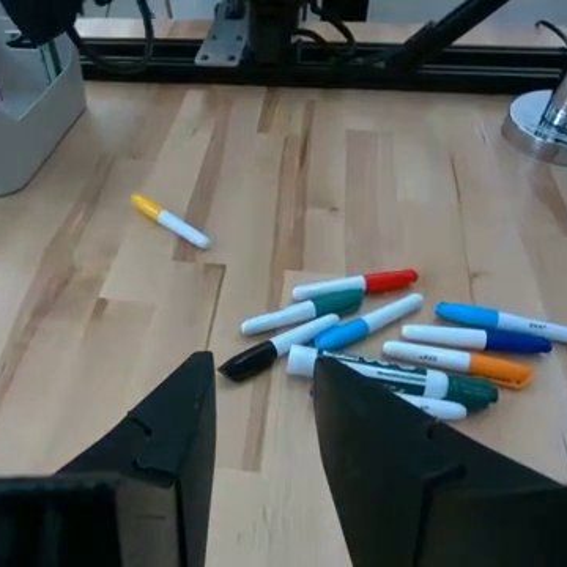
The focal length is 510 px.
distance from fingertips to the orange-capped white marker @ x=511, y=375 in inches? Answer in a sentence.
Distance is 10.0 inches.

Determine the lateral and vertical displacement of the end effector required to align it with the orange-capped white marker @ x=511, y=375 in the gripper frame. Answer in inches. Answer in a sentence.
In the gripper frame, pointing the fingers straight at the orange-capped white marker @ x=511, y=375 calls for a shift of 6.3 inches to the right and 3.8 inches down.

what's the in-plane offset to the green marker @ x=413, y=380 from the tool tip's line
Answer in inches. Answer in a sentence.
Go 3.9 inches to the right and 3.8 inches down.

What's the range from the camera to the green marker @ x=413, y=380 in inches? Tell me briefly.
Approximately 11.7 inches.

